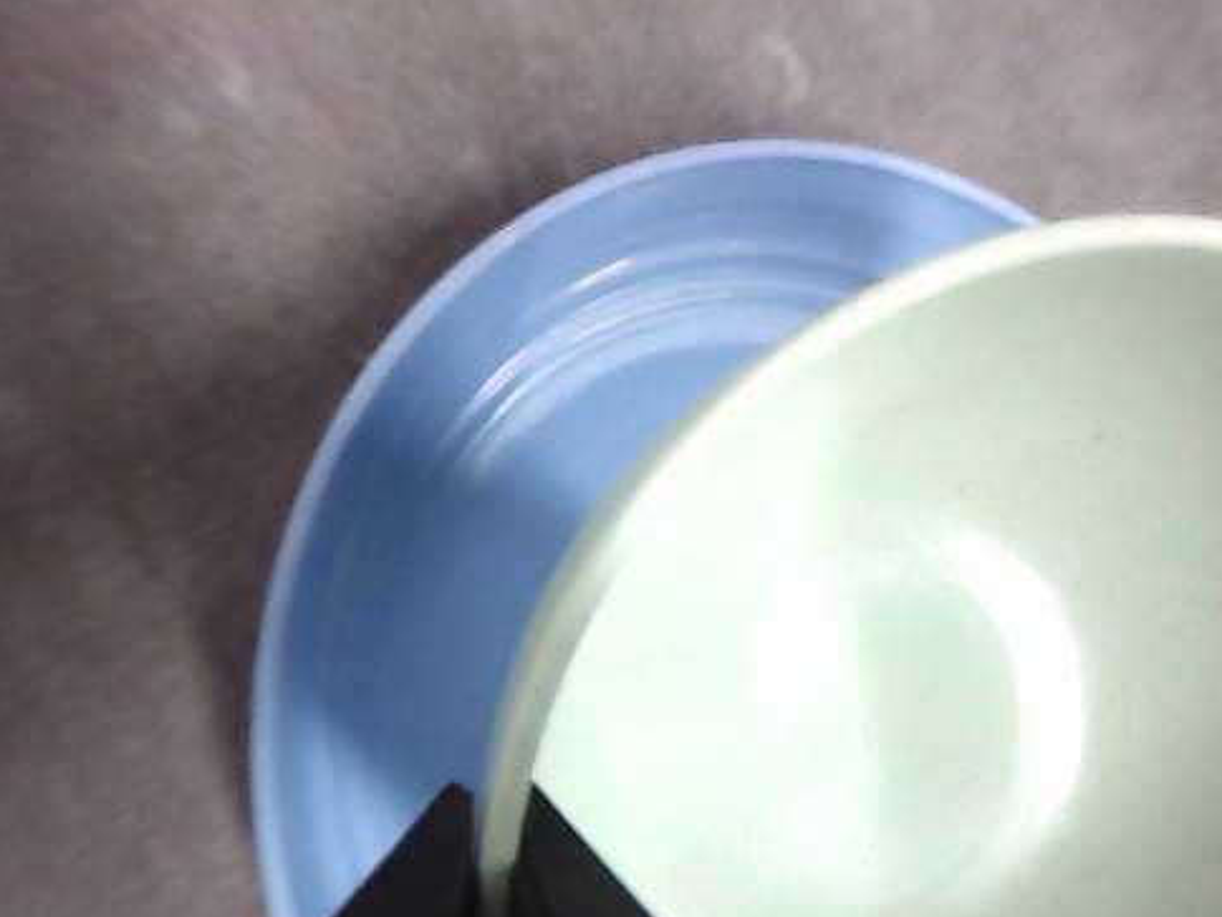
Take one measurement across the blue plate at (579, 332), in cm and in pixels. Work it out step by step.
True size ≈ 14.4 cm
Edge pixels: (253, 747), (836, 144)
Size in pixels = sqrt((836 - 253)^2 + (747 - 144)^2) = 839 px
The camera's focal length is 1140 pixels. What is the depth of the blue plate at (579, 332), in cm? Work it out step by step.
Distance = focal length * true size / size in pixels = 1140 * 14.4 / 839 = 19.6 cm
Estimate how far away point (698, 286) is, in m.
0.21
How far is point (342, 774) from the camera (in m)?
0.18
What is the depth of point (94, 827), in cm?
18.3
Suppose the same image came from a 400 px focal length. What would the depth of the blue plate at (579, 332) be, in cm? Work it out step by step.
Distance = focal length * true size / size in pixels = 400 * 14.4 / 839 = 6.9 cm
